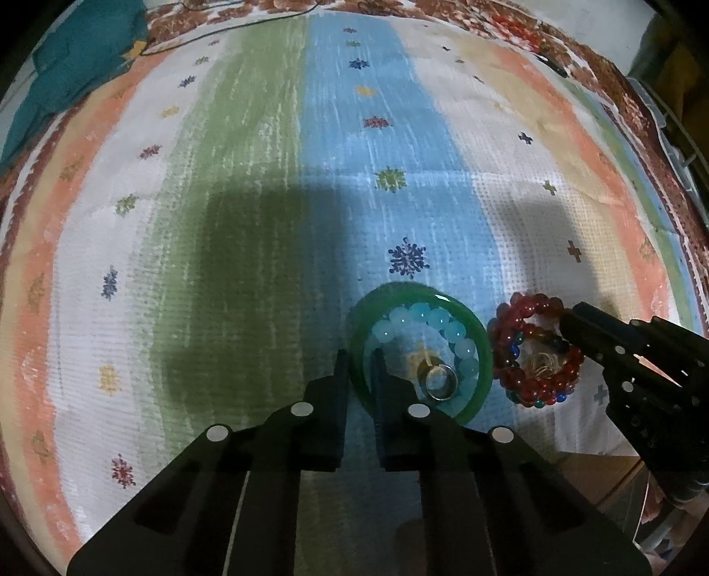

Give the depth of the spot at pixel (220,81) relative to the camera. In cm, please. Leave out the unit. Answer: 18.2
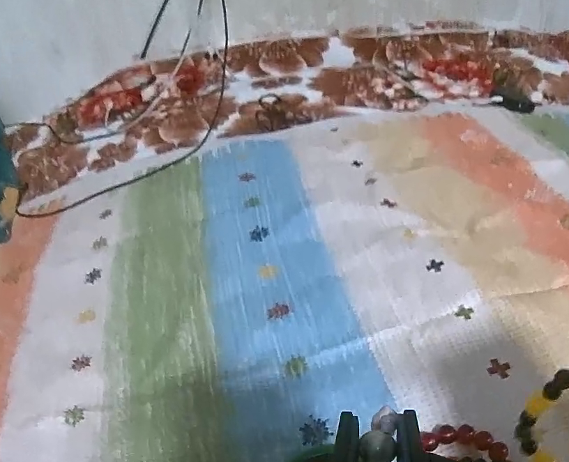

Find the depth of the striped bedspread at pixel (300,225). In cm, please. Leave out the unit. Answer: 44.6
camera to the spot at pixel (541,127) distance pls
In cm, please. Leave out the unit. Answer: 60.8
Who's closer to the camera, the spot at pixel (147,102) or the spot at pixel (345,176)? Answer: spot at pixel (345,176)
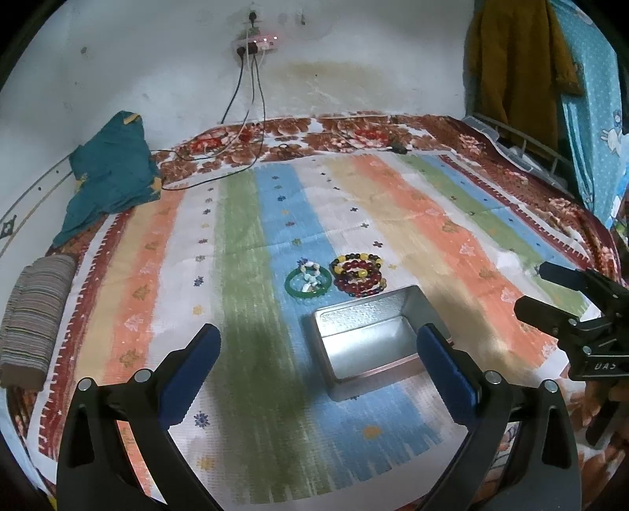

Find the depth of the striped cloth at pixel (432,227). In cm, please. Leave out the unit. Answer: 47.9
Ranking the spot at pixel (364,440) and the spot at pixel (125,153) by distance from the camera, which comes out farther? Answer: spot at pixel (125,153)
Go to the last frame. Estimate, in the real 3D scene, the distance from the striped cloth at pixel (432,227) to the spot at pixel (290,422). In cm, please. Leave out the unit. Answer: 45.3
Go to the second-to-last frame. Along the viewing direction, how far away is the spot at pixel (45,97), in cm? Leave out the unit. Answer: 82.2
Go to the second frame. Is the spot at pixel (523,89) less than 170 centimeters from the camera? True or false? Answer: true
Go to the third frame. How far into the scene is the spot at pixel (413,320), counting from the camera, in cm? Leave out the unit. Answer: 30.5
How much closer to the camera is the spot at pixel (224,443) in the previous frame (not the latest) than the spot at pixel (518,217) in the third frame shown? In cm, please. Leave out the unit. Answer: 26.5
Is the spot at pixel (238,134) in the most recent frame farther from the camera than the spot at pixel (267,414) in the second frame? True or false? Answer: true
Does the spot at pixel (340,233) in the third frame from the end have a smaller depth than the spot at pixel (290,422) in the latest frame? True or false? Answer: true
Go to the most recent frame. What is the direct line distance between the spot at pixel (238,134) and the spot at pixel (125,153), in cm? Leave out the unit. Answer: 48.3
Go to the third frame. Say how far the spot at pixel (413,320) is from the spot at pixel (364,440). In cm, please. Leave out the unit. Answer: 17.1
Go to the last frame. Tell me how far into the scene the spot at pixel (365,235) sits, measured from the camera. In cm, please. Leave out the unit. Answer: 45.8
